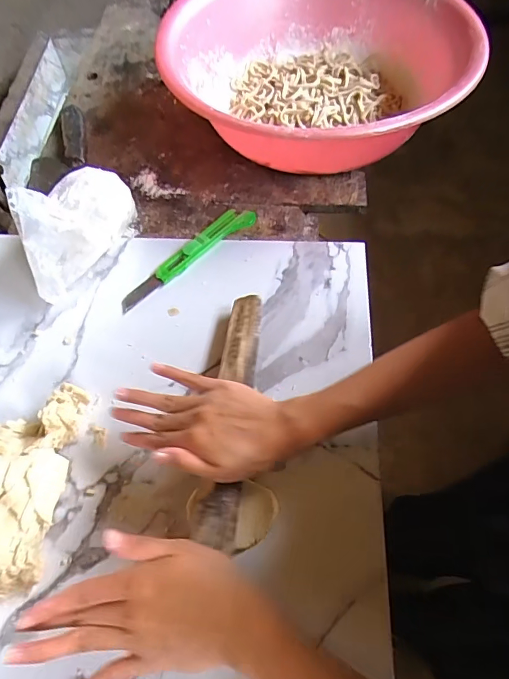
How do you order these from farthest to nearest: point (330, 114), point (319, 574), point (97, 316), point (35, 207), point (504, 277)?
point (330, 114) → point (97, 316) → point (35, 207) → point (319, 574) → point (504, 277)

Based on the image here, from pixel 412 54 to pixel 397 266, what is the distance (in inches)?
36.78

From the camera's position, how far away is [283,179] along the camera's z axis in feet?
1.930

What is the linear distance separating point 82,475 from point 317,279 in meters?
0.316

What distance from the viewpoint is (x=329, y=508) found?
0.390 meters

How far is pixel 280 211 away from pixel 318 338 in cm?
19.7

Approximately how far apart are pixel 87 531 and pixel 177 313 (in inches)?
9.01

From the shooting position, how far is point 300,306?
485mm

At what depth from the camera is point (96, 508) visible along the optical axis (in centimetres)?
40.0

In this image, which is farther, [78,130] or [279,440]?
[78,130]

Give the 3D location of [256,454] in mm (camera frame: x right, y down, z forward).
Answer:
(2, 92, 352)

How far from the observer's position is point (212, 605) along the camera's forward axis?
0.294 m

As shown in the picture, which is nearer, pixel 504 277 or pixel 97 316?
pixel 504 277

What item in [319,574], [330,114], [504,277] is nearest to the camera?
[504,277]

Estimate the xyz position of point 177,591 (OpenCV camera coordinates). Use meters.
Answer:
(-0.052, 0.171, 0.301)

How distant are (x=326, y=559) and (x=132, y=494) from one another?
181mm

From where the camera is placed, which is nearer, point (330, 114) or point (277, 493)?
point (277, 493)

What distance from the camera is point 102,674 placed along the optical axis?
0.303m

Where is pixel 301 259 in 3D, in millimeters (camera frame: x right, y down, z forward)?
(57, -95, 513)

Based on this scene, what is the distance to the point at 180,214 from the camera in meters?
0.569

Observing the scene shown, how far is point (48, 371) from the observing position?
1.522 feet

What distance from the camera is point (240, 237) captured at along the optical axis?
0.540 m

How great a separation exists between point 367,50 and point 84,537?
0.782 meters
